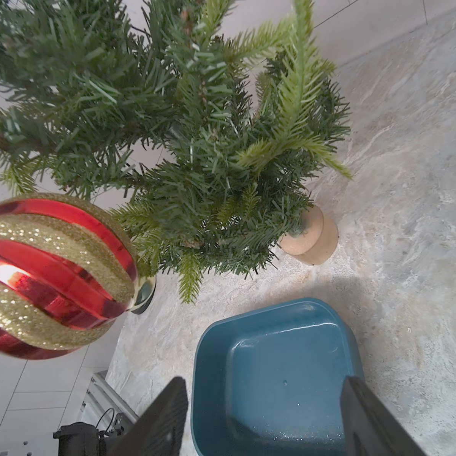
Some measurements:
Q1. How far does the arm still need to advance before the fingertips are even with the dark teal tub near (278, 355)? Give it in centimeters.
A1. 20.7 centimeters

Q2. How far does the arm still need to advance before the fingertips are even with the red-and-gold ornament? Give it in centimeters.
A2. 2.8 centimeters

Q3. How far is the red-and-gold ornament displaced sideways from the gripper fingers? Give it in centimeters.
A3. left: 9.5 centimeters

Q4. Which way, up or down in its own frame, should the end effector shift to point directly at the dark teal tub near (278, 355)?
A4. down

